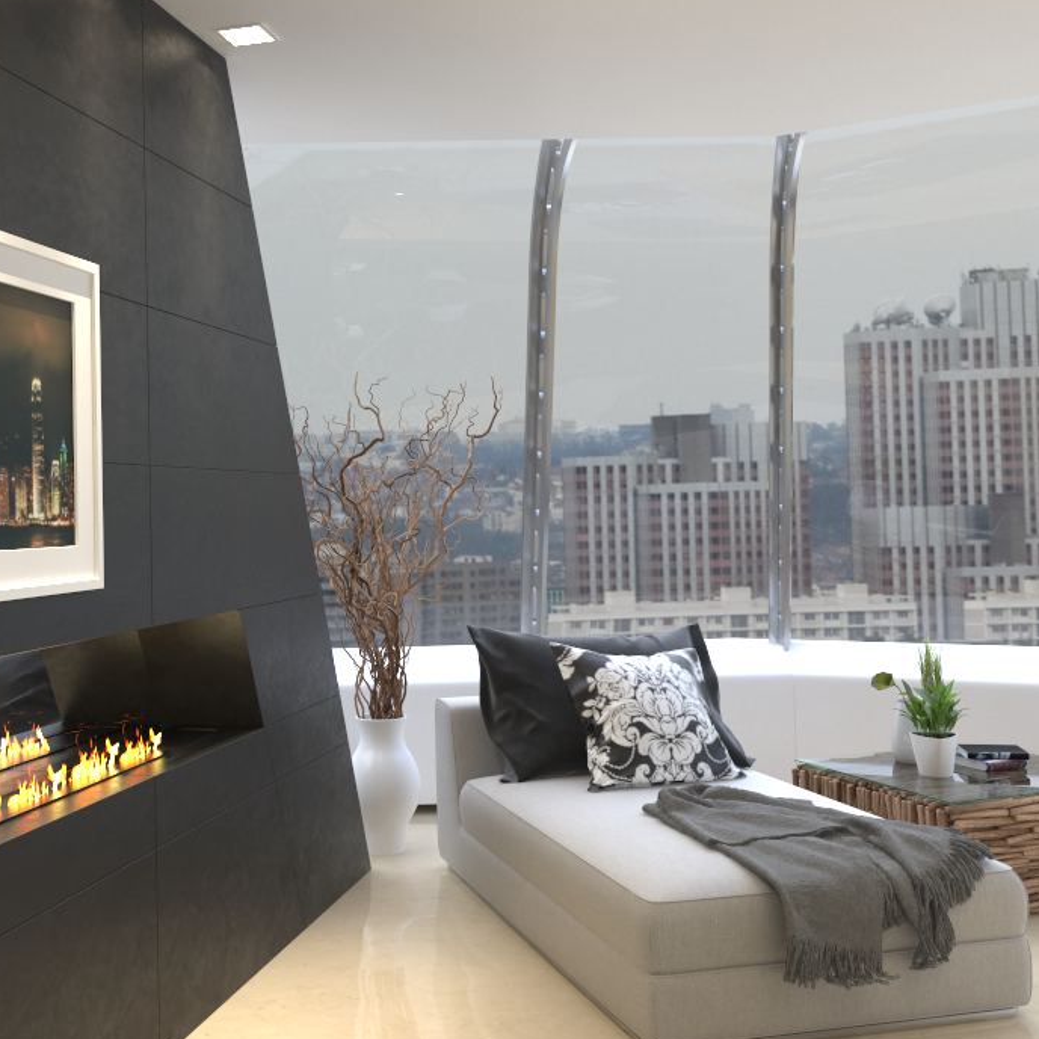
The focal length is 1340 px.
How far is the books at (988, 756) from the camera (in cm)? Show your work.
Edge pixels: (956, 755), (1029, 757)
Actual size ≈ 28.3 cm
Apparent size = √((1029 - 956)² + (757 - 755)²) = 73 px
Depth = focal length × actual size / apparent size = 1340 × 28.3 / 73 = 519.5 cm
